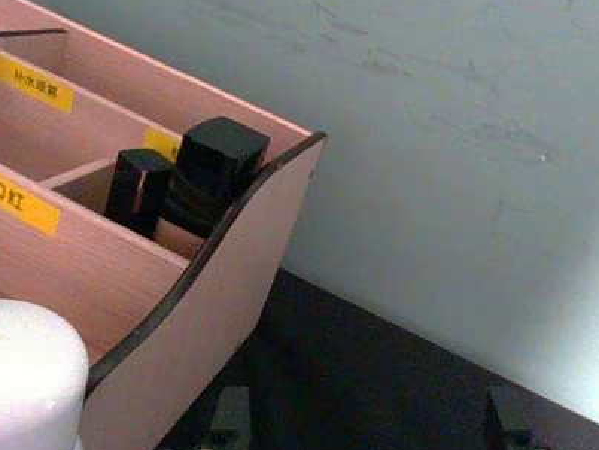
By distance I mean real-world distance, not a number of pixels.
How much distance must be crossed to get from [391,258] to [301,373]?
0.121 metres

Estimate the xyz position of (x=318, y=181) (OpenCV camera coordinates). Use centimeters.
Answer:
(1.4, -3.2, 43.1)

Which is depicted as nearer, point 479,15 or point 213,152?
point 213,152

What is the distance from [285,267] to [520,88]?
0.722 feet

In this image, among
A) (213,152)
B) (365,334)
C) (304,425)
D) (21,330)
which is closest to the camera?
(21,330)

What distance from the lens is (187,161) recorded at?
0.785 feet

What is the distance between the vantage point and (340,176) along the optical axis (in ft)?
1.392

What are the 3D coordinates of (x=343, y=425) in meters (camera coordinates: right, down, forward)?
(0.025, 0.113, 0.329)

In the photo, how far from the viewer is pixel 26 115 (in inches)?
12.28

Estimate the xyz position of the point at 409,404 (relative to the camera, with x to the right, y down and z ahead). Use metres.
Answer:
(0.068, 0.112, 0.360)

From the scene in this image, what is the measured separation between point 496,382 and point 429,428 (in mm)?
87

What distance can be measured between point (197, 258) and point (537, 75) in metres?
0.250

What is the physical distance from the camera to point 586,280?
389mm

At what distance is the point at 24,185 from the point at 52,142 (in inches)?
2.89

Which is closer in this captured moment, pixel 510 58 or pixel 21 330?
pixel 21 330

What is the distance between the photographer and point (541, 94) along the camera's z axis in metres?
0.358

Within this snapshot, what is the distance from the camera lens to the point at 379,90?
0.392 metres

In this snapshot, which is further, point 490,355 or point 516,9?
point 490,355

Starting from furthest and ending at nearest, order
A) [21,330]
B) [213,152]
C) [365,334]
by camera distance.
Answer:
[365,334] → [213,152] → [21,330]

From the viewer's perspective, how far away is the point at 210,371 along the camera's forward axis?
1.044ft

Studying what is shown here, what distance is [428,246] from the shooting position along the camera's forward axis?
1.376 feet

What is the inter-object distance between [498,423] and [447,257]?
27.9cm

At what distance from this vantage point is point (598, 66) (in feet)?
1.118
